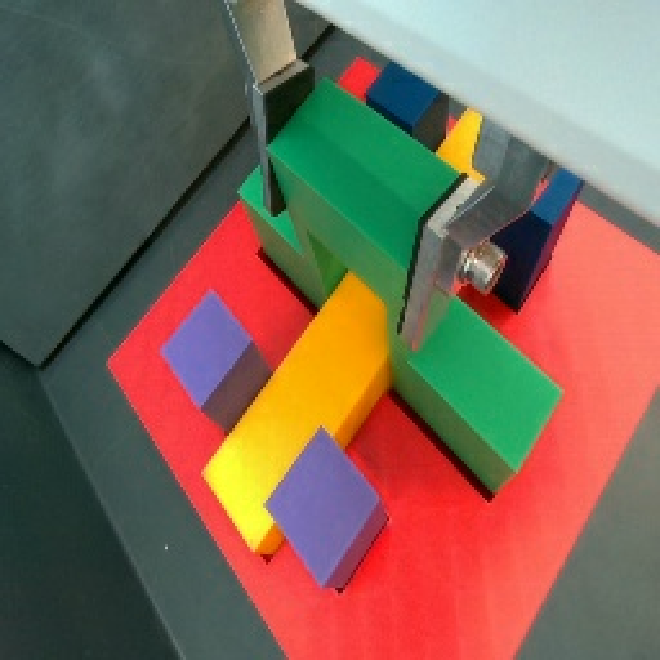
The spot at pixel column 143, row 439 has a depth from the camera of 28 centimeters.
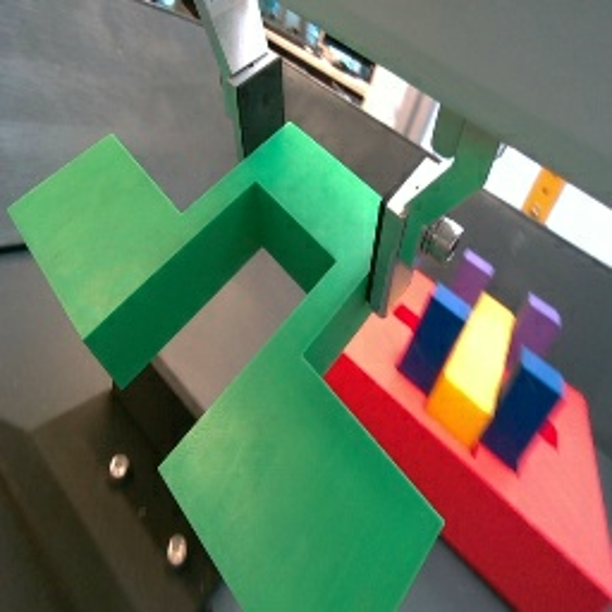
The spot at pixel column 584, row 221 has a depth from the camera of 52 centimeters.
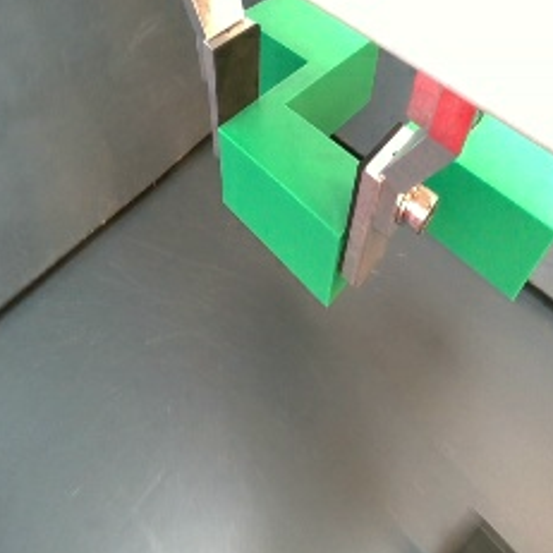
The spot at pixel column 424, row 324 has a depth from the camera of 26 centimeters.
